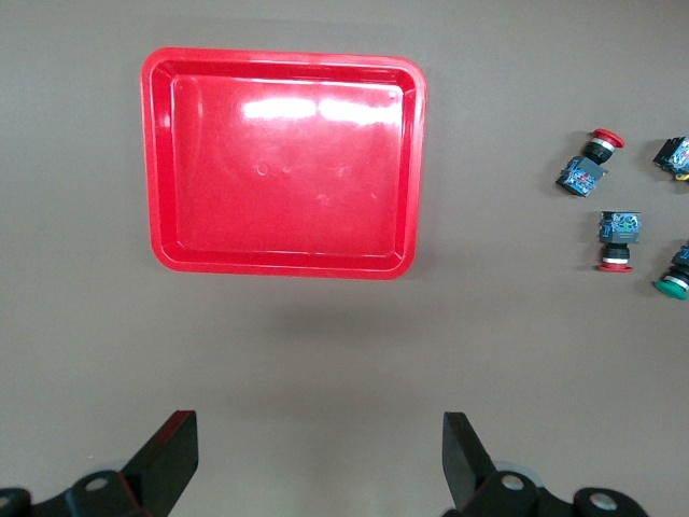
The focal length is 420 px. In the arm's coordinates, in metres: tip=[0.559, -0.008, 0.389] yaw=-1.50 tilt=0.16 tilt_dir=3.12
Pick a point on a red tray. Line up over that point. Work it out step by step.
Red tray: at (283, 155)
Spot straight below the gripper: (344, 235)
Offset right in the image ≈ -0.074 m
Offset up in the image ≈ 0.103 m
Image right, in the arm's axes = (cos(yaw), sin(yaw)) = (cos(-1.50), sin(-1.50)) = (0.071, -0.997)
Image up, in the arm's axes = (-sin(yaw), cos(yaw)) = (0.997, 0.071)
Move = offset right × image right + offset up × image up = -0.074 × (0.071, -0.997) + 0.103 × (0.997, 0.071) = (0.097, 0.081) m
Target = tip + move = (0.559, -0.008) + (0.097, 0.081) = (0.656, 0.073) m
Length of the move = √(0.097² + 0.081²) = 0.126 m
Already lined up (within 0.02 m)? 0.126 ≥ 0.02, so no
